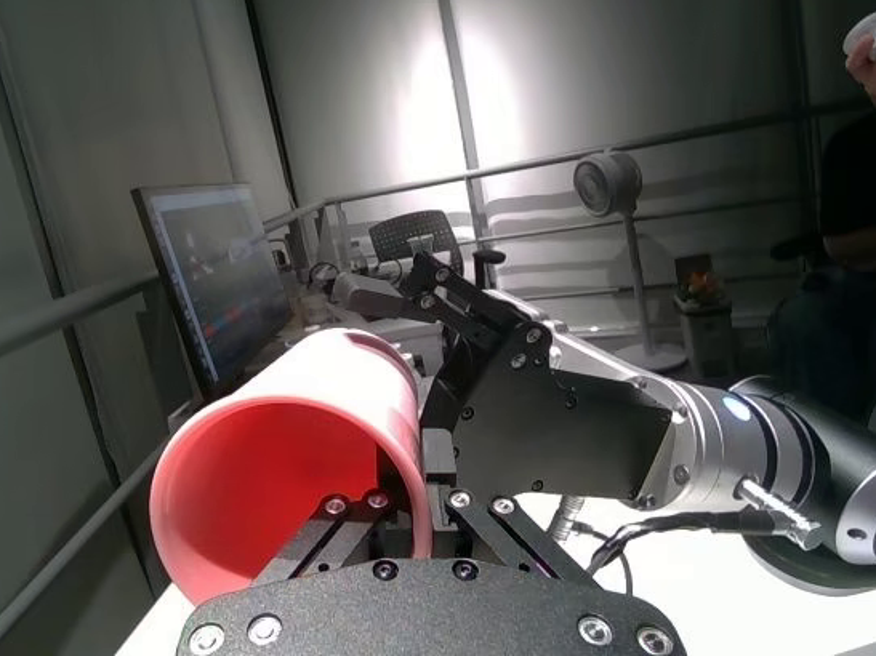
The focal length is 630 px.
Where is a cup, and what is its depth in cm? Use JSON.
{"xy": [290, 448], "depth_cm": 21.2}
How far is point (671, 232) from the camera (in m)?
3.022
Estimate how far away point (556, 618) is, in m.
0.101
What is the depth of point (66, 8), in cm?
152.3
